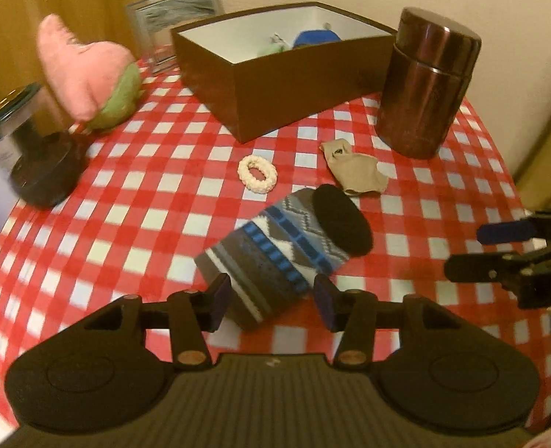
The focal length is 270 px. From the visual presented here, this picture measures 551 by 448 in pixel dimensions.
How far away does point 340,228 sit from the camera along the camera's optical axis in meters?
0.26

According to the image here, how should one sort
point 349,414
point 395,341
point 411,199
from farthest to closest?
point 411,199
point 395,341
point 349,414

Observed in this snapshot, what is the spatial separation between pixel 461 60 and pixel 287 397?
1.102 feet

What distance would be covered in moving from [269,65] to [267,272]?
0.23 metres

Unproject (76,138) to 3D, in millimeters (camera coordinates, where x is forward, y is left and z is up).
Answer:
(372, 351, 147)

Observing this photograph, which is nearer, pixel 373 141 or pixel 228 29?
pixel 373 141

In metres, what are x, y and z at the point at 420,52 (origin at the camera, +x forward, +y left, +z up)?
(0.229, -0.162, 0.188)

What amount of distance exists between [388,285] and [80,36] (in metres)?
0.65

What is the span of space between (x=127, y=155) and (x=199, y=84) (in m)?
0.15

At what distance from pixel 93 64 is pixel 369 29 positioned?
0.49m

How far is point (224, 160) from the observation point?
1.106ft

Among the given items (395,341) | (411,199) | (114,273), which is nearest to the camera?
(395,341)

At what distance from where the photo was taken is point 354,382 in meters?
0.05

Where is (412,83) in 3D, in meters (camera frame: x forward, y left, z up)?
(0.263, -0.163, 0.164)

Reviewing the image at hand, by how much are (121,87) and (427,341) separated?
462 mm

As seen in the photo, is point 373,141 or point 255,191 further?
point 373,141

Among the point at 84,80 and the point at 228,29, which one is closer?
the point at 84,80

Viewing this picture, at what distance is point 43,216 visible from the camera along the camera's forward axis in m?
0.29

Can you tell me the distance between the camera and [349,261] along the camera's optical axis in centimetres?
26.2

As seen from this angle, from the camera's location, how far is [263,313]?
0.22 m

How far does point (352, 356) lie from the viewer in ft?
0.20

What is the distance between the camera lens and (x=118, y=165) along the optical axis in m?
0.34

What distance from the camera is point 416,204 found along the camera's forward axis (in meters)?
0.30
